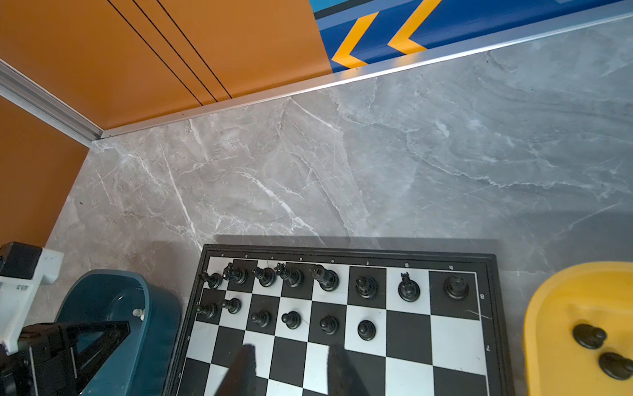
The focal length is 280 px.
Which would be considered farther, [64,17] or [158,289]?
[64,17]

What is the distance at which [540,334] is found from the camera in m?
0.23

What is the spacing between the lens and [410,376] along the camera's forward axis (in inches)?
9.28

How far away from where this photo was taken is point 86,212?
1.686 feet

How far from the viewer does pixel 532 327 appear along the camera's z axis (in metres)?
0.18

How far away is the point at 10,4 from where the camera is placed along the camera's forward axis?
1.274ft

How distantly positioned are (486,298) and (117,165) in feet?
2.09

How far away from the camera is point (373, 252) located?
0.931ft

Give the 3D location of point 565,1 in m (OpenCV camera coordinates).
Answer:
(0.285, -0.213, 0.354)

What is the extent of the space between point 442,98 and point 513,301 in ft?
0.72

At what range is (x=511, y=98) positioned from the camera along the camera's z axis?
0.33 metres

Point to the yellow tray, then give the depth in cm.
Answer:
(593, 271), 18.7 cm

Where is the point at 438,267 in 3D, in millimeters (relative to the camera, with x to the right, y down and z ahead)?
(106, 58, 261)

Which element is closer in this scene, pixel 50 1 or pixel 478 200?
pixel 478 200

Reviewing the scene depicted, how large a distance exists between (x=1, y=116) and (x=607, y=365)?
90.7cm

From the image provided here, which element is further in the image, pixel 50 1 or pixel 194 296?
pixel 50 1

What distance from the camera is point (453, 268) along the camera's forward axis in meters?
0.26

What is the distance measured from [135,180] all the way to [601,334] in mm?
615
